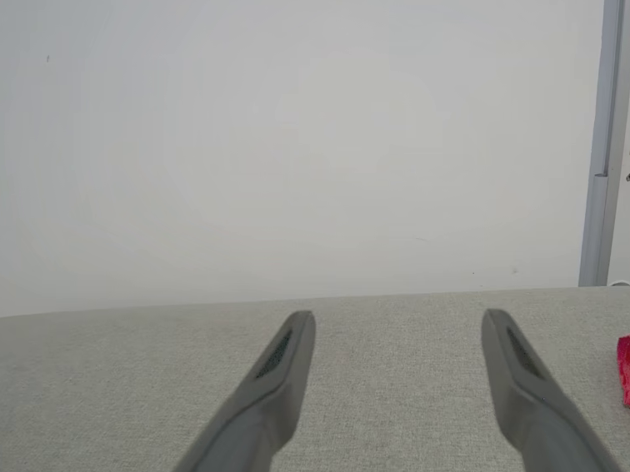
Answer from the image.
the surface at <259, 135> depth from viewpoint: 0.647 meters
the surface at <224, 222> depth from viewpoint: 0.707 meters
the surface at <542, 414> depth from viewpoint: 0.064 meters
